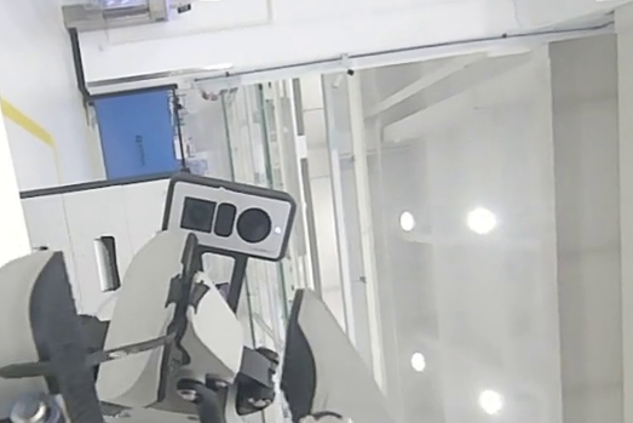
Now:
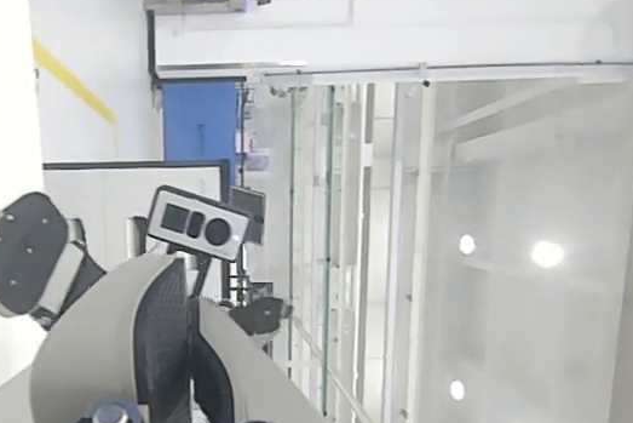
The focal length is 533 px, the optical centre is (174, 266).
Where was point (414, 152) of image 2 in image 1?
[347, 139]
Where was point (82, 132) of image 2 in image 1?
[27, 157]
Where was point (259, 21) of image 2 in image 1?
[182, 28]
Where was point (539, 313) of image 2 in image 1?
[483, 275]
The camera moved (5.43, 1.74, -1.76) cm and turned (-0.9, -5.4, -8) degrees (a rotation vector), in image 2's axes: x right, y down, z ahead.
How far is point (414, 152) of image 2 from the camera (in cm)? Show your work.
Same point in image 1: (347, 139)
Lens distortion: small
Without the rotation = (347, 139) rotated by (0.9, 5.4, 8) degrees = (423, 155)
Disparity in x = 423 − 414 = 9 px, too small to triangulate
Depth by eye ≈ 400.3 cm
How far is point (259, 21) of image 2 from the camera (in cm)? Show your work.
Same point in image 1: (182, 28)
Lens distortion: small
Without the rotation = (182, 28) rotated by (0.9, 5.4, 8) degrees = (267, 23)
Disparity in x = 267 − 259 = 8 px, too small to triangulate
Depth by eye ≈ 280.5 cm
